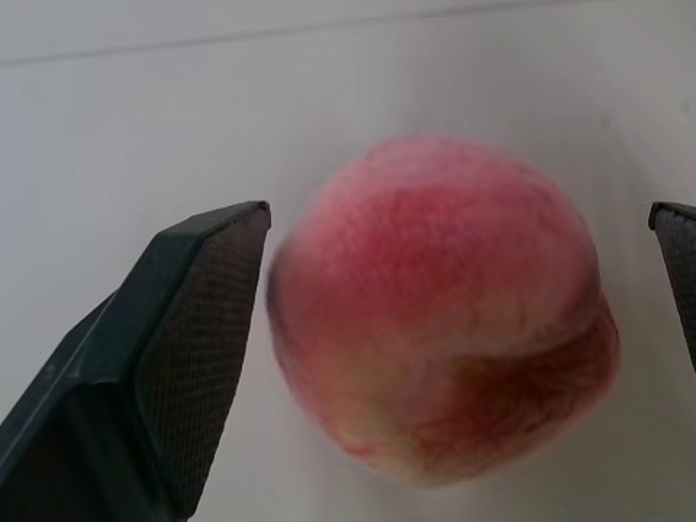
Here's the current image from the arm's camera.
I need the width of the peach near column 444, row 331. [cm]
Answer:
5.4 centimeters.
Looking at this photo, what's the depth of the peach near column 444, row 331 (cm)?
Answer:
8.2 centimeters.
